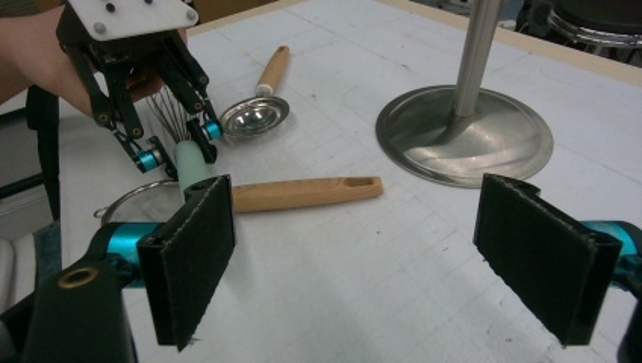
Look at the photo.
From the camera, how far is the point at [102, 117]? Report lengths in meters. 0.235 meters
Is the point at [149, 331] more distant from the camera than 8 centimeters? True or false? true
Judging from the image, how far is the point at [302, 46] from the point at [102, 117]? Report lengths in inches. 11.9 inches
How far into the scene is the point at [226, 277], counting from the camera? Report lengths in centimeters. 21.3 centimeters
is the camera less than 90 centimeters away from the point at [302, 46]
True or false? true
